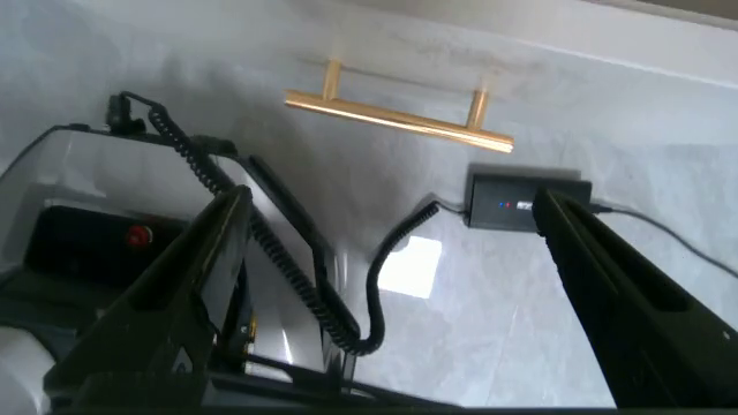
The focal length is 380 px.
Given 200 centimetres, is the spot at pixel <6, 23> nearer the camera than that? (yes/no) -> yes
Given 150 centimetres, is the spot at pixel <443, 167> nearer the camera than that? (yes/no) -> yes
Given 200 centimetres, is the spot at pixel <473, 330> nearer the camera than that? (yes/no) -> yes
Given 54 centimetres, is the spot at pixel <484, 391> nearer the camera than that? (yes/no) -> no
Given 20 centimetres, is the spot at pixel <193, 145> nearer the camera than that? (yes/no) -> no
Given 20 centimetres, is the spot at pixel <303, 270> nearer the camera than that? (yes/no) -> no
